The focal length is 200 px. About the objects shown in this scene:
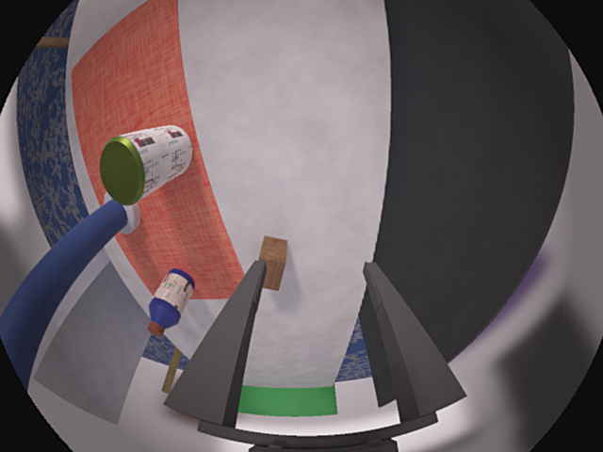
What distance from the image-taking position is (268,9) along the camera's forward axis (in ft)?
0.46

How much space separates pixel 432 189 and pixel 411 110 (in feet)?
0.81

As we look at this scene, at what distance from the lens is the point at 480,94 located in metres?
0.20

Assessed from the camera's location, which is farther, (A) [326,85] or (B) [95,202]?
(B) [95,202]

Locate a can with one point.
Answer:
(143, 162)

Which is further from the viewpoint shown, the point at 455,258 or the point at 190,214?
the point at 455,258

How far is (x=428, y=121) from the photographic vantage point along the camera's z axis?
388mm

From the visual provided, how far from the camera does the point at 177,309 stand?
11.00 inches

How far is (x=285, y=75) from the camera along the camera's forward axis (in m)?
0.19

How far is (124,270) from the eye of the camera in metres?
0.35

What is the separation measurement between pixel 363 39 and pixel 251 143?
20.2cm

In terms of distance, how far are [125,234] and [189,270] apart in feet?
0.54

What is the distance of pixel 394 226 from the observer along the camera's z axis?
665 millimetres

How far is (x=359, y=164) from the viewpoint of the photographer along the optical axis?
24.7 centimetres

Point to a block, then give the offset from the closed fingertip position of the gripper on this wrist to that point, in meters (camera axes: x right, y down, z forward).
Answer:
(273,261), offset (-0.047, 0.017, 0.116)

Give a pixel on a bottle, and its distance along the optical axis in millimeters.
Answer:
(170, 301), 273 millimeters

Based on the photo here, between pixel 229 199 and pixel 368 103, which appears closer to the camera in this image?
pixel 368 103

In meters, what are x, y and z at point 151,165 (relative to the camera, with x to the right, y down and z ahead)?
(-0.144, -0.058, 0.147)

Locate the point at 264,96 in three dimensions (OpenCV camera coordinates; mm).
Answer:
(-45, -156, 202)

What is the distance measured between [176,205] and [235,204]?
10.1 cm
